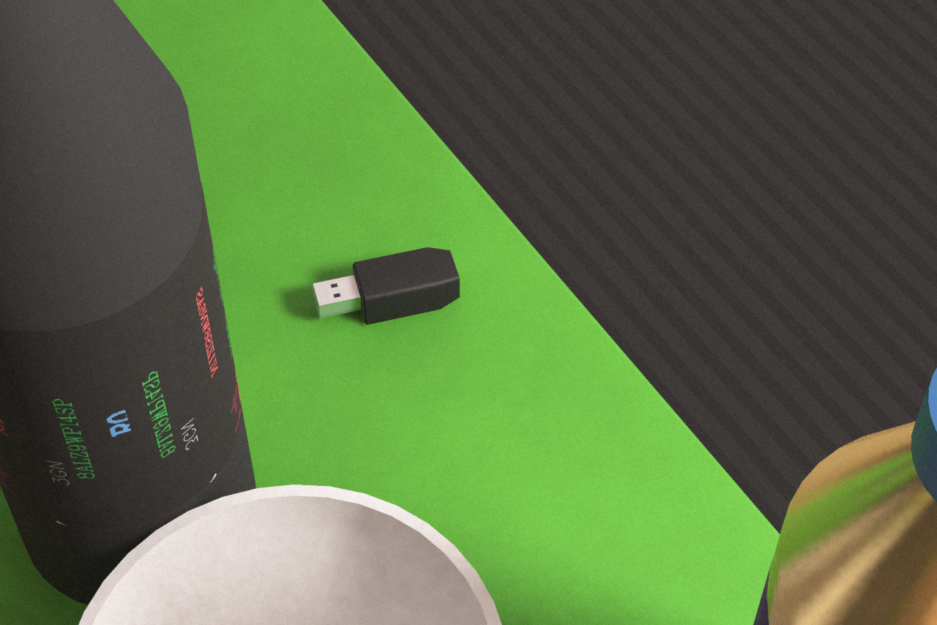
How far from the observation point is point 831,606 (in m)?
0.290

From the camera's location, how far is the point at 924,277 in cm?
145.3

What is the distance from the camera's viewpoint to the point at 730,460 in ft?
4.401

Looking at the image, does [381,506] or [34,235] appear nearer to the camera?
[34,235]

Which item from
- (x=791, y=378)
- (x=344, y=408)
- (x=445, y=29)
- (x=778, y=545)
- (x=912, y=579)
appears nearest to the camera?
(x=912, y=579)

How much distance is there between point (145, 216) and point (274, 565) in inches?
4.72

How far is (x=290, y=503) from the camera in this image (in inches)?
15.82

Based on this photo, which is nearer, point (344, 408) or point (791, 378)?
point (344, 408)

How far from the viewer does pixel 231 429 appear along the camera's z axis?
0.400m

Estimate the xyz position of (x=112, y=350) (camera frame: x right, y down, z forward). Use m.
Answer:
(-0.071, 0.008, 0.342)

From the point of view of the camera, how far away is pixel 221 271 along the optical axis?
1.601 feet

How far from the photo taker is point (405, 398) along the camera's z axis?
18.17 inches

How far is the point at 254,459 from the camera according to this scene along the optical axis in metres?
0.450

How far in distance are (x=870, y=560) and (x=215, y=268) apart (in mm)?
155

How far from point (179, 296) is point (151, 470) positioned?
2.00 inches

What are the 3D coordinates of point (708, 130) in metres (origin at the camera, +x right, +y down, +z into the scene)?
(0.218, -0.165, 1.556)

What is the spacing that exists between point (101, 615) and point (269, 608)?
46 millimetres

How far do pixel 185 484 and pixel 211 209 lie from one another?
5.20 inches

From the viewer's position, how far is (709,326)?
4.662 feet

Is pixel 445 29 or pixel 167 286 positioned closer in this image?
pixel 167 286

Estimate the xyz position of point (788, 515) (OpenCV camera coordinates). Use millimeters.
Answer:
(57, 36, 308)

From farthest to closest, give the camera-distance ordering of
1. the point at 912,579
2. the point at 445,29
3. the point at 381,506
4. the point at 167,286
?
the point at 445,29, the point at 381,506, the point at 167,286, the point at 912,579

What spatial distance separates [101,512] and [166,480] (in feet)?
0.055
